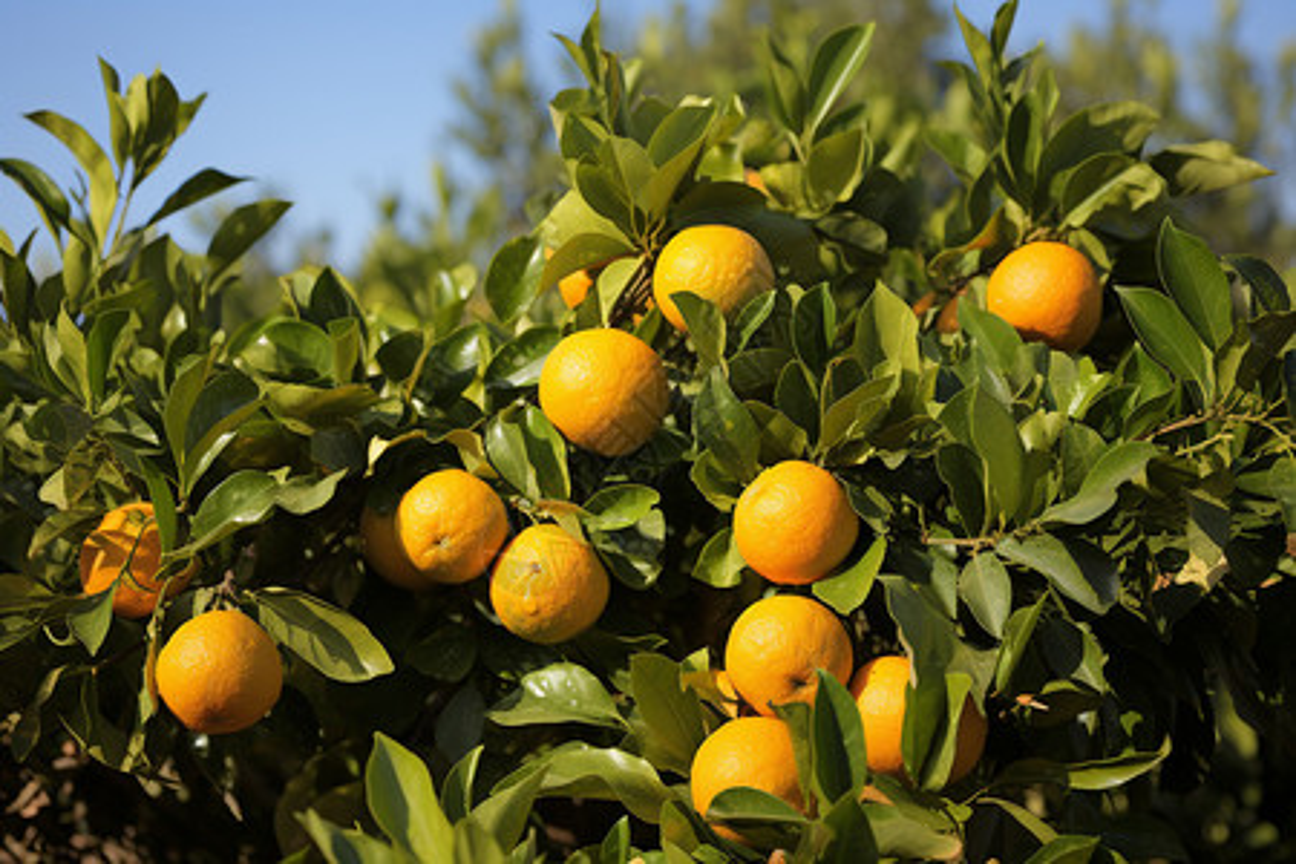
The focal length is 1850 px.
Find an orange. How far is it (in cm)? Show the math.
Position in the image: (784, 652)
Edges: (730, 675), (842, 626)
Size in the image = sqrt((842 - 730)^2 + (675 - 626)^2) = 122 px
True size ≈ 7.1 cm
Depth = focal length * true size / size in the image = 1850 * 7.1 / 122 = 107.7 cm
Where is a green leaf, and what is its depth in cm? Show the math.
Position in the image: (597, 779)
Edges: (499, 781), (672, 793)
Size in the image = sqrt((672 - 499)^2 + (793 - 781)^2) = 173 px
True size ≈ 10.3 cm
Depth = focal length * true size / size in the image = 1850 * 10.3 / 173 = 110.1 cm
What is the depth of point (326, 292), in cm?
132.9
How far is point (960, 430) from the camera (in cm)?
108.4
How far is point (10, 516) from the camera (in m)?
1.292
